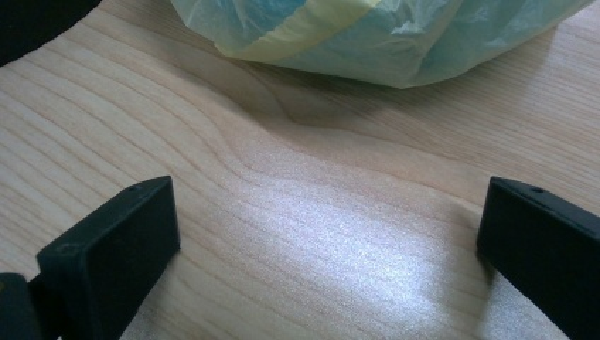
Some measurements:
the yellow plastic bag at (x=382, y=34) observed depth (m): 0.080
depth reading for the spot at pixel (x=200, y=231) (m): 0.098
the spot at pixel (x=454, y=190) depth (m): 0.104
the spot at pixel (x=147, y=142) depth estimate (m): 0.113
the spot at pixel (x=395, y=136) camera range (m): 0.114
